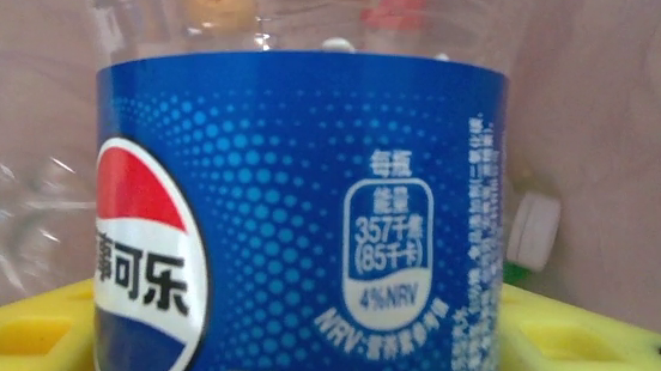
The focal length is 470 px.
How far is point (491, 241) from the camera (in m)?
0.062
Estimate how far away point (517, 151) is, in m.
0.262
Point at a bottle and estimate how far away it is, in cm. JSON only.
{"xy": [341, 212], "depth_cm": 5.2}
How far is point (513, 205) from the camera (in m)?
0.265
